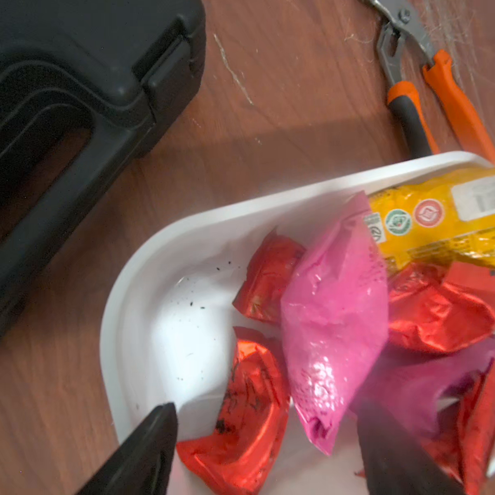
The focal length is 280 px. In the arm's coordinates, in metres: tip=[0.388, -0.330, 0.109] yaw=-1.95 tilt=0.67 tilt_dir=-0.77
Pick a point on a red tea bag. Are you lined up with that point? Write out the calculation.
Red tea bag: pixel (243, 398)
Where the gripper would land if it went straight down: (237, 365)
Offset right in the image ~ 0.004 m
Offset up in the image ~ -0.017 m
Image right, in the arm's axes = (cos(yaw), sin(yaw)) = (cos(-1.95), sin(-1.95)) = (-0.370, -0.929)
Image up, in the arm's axes = (-sin(yaw), cos(yaw)) = (0.929, -0.370)
Move = offset right * image right + offset up * image up = 0.004 * (-0.370, -0.929) + (-0.017) * (0.929, -0.370) = (-0.017, 0.003) m
New position = tip + move = (0.388, -0.330) + (-0.017, 0.003) = (0.371, -0.327) m
Distance to move = sqrt((-0.017)**2 + 0.003**2) = 0.017 m
Lined up (within 0.02 m)? 0.017 < 0.02, so yes
